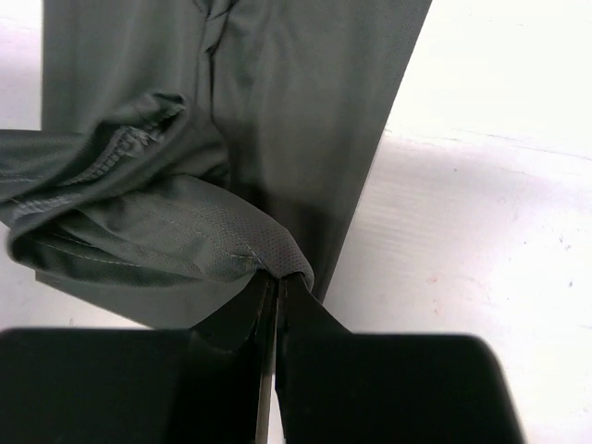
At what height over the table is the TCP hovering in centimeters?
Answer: 7.6cm
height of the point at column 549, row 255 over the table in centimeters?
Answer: 0.0cm
